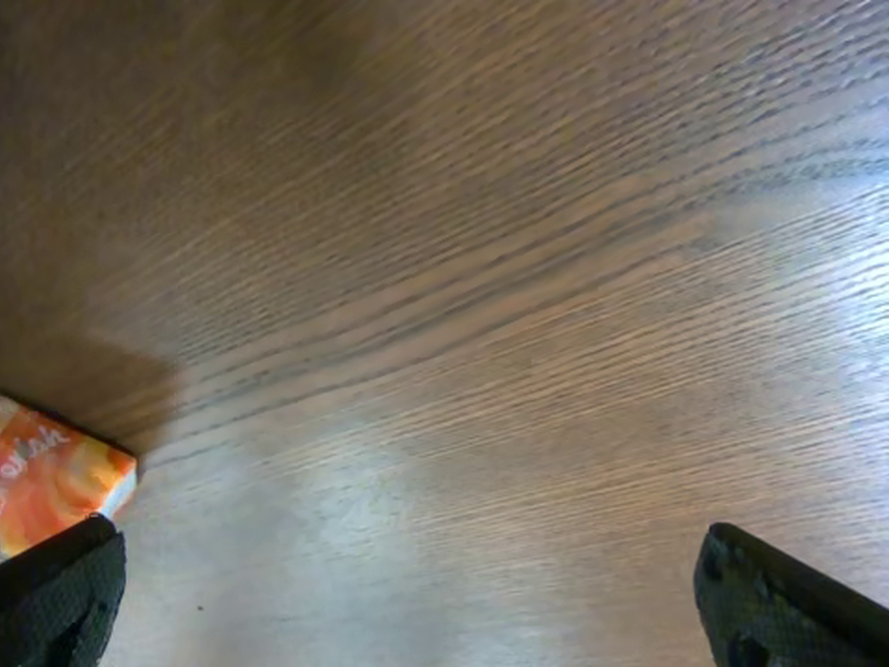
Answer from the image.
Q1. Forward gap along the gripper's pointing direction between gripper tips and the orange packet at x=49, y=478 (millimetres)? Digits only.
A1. 116

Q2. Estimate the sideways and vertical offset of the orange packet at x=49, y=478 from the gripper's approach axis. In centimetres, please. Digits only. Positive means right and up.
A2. (-14.2, -7.9)

